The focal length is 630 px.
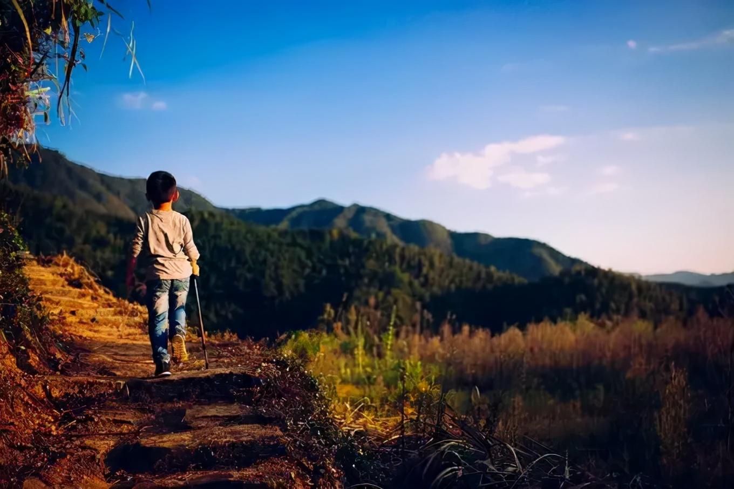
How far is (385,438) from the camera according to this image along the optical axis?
5.07 metres

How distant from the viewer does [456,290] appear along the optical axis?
1814 centimetres

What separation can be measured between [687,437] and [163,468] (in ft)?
19.6

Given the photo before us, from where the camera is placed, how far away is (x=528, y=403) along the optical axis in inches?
370

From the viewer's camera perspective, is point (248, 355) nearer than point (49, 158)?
Yes

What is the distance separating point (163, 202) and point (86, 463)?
115 inches

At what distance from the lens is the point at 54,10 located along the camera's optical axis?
16.0 ft

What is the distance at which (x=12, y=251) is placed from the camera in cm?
554

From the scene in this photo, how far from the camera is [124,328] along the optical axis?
806cm

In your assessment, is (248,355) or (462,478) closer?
(462,478)

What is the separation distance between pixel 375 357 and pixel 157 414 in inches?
260

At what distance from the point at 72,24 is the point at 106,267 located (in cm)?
1005

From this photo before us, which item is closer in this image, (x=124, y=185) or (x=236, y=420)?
(x=236, y=420)

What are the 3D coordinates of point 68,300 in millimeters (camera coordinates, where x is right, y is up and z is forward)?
(-3823, -723, 8047)

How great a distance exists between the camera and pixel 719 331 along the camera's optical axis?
11750mm

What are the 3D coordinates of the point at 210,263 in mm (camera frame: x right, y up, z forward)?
(-3563, -437, 14312)

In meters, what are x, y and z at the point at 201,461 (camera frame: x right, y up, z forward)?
(-1.02, -1.34, 3.86)

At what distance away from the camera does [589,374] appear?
1123 centimetres

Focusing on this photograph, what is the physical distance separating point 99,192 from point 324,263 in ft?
21.7

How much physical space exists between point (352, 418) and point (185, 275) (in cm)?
216

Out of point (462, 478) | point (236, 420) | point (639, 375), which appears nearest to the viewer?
point (462, 478)

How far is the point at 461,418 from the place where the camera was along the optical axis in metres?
4.31

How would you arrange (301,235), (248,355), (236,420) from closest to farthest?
(236,420), (248,355), (301,235)
